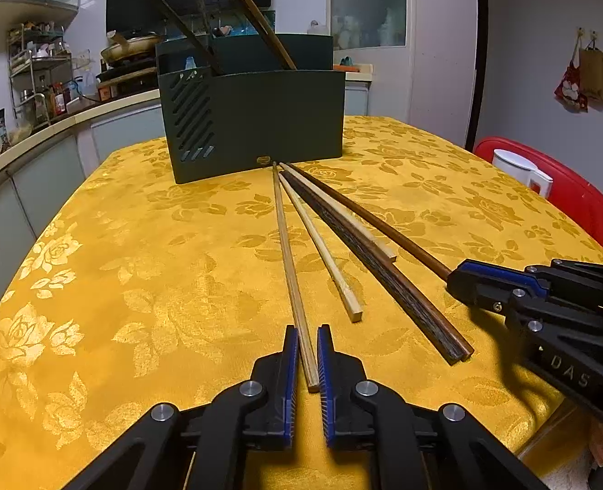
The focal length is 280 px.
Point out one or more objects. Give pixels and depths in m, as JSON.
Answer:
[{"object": "reddish-brown chopstick", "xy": [414, 249], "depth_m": 0.184}, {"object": "light wooden chopstick", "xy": [289, 260], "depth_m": 0.178}, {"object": "dark green utensil holder", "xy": [259, 123], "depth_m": 0.287}, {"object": "pale chopstick", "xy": [323, 251], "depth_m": 0.180}, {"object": "white jug", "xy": [519, 169], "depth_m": 0.519}, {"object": "yellow tablecloth", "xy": [122, 260], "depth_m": 0.181}]

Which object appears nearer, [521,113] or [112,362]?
[112,362]

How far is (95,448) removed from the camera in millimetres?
73

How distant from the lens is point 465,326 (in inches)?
5.17

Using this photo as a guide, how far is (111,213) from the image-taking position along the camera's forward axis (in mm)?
245

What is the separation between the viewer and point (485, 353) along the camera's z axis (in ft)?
0.378

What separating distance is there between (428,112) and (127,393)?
1054 mm

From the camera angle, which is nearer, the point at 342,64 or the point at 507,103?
the point at 342,64

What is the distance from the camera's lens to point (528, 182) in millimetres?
516

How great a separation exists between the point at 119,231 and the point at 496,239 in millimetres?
332

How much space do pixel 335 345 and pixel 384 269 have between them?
0.061 meters

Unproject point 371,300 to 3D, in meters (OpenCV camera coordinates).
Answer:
(0.039, 0.030, 0.149)

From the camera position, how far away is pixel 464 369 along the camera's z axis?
0.359 feet

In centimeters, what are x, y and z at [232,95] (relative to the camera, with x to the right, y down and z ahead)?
(-7.1, -15.7, 25.7)

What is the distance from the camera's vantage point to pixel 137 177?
326 mm

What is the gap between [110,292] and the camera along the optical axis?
0.153 meters

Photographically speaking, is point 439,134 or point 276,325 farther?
point 439,134

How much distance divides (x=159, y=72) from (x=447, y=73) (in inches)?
37.40
